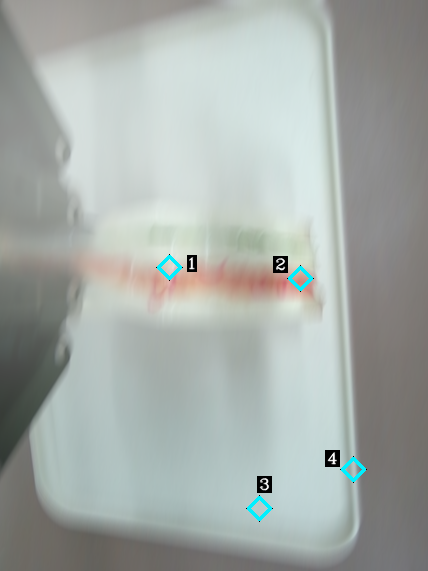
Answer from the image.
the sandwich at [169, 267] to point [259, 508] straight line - 21.8 centimeters
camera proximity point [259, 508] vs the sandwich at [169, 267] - The sandwich at [169, 267]
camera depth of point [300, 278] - 17.2 centimeters
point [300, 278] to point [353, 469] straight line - 15.3 centimeters
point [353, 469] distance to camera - 23.5 centimeters
